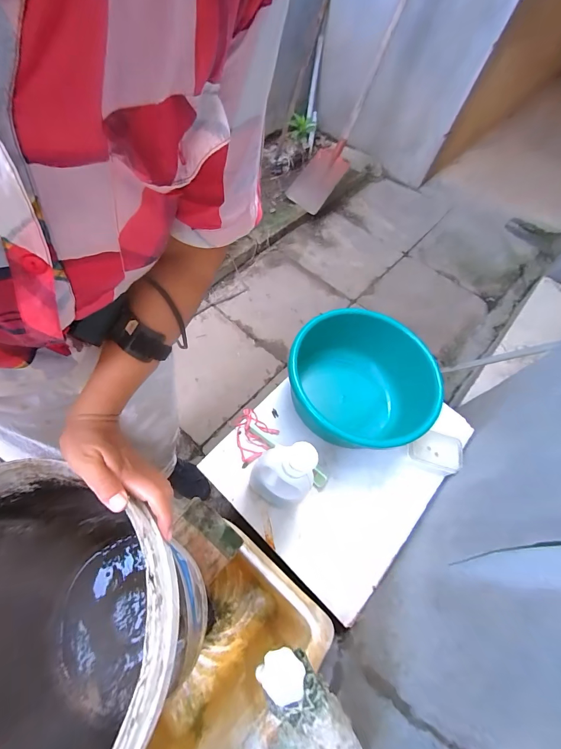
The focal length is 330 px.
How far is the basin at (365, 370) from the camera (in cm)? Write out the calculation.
Endpoints: (288, 378), (442, 378)
Physical size ≈ 37.4 cm
Size in the image = 442 - 288 = 154 px
Distance = focal length · physical size / size in the image = 330 · 37.4 / 154 = 80.1 cm
